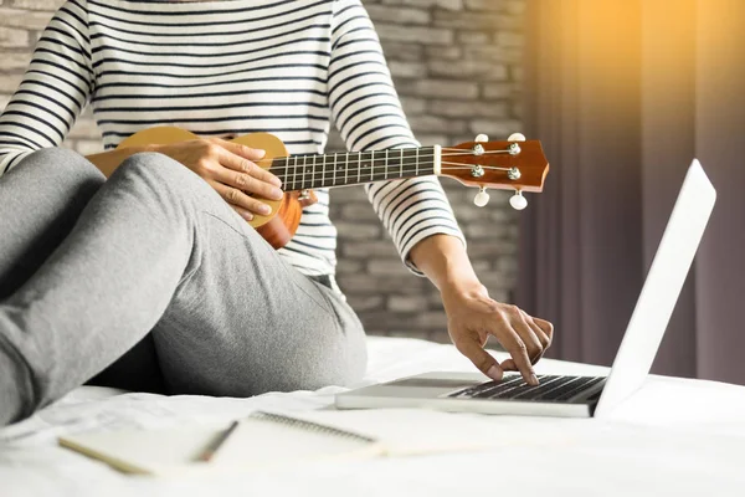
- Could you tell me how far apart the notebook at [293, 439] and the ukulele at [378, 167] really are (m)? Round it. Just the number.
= 0.6
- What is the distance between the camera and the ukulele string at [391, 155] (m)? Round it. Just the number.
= 1.5
